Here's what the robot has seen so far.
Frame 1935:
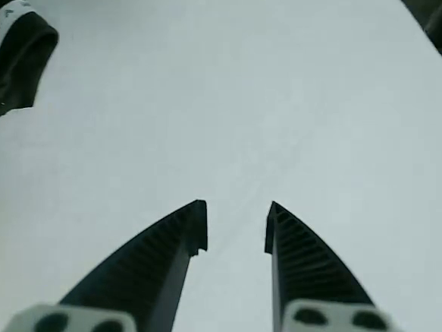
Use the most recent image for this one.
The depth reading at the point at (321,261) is 0.098 metres.
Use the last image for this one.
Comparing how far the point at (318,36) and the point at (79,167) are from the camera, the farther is the point at (318,36).
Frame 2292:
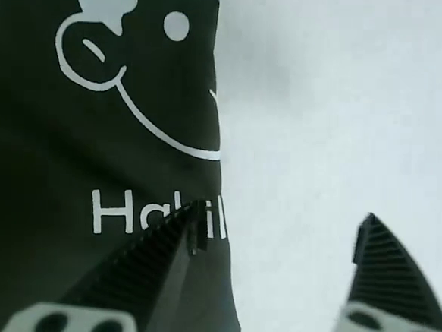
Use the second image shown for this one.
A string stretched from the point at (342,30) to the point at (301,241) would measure 0.109 metres.
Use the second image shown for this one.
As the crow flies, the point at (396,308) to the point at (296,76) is 0.116 metres.
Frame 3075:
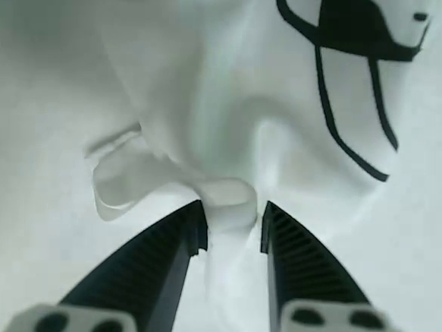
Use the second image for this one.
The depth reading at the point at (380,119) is 0.181 metres.
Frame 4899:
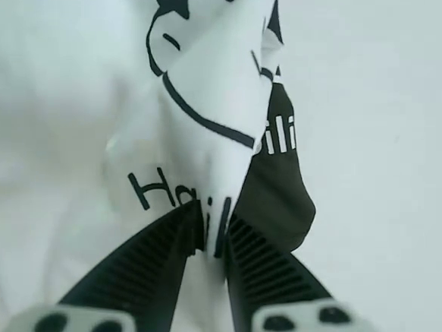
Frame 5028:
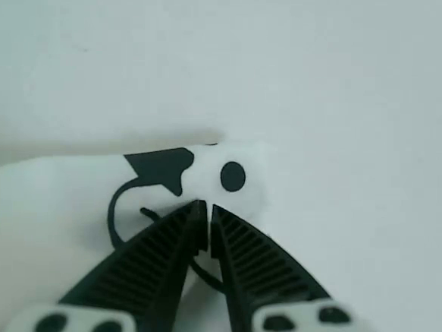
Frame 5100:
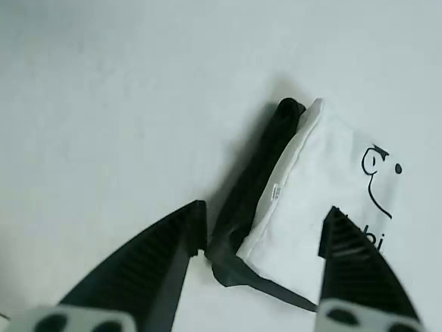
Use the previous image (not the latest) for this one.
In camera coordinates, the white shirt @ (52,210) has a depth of 0.125 metres.
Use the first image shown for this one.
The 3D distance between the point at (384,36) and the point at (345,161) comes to 0.121 metres.
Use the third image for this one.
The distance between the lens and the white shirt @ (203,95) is 0.139 metres.
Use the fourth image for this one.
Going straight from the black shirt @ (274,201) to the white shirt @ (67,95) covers 0.120 metres.
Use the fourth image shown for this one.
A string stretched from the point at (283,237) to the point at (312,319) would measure 0.115 metres.
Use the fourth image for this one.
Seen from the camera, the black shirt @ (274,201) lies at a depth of 0.179 metres.
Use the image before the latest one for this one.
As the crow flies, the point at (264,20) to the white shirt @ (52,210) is 0.123 metres.
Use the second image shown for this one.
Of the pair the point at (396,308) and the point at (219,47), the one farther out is the point at (219,47).
